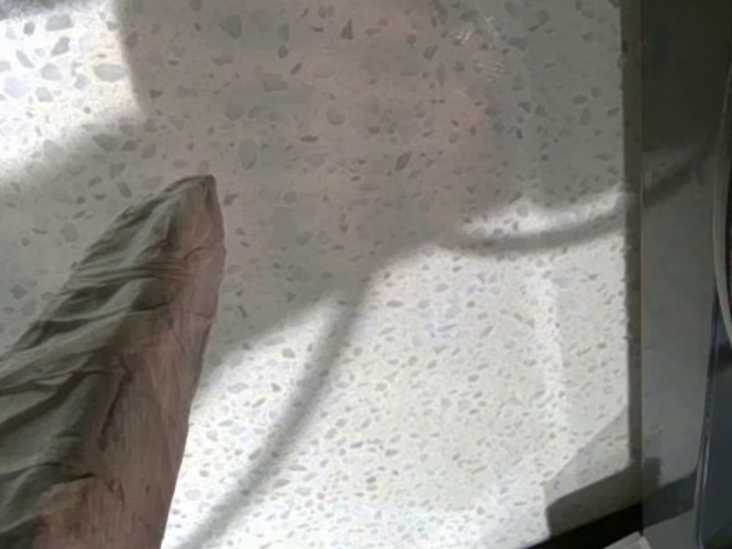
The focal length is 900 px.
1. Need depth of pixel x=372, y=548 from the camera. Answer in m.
0.293 m
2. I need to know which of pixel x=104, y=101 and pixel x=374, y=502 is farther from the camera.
pixel x=374, y=502
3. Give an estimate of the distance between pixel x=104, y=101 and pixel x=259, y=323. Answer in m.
0.065 m
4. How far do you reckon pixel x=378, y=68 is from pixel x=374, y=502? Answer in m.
0.146 m
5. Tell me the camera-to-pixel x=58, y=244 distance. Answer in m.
0.186 m
